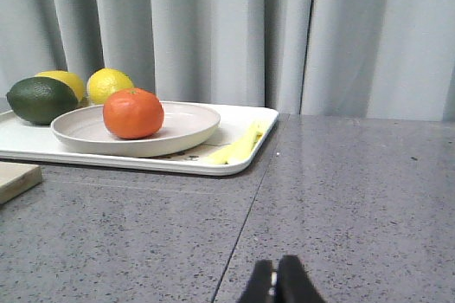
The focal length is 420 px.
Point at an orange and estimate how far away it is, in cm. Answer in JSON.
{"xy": [133, 110], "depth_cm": 50.5}
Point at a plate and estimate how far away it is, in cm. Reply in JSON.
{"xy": [189, 123], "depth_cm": 60.2}
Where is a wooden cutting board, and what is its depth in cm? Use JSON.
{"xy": [18, 177], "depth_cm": 39.0}
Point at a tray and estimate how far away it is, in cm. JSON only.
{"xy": [23, 142], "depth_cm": 52.9}
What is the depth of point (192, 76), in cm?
73.3
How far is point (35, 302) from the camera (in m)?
0.253
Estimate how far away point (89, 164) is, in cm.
45.9
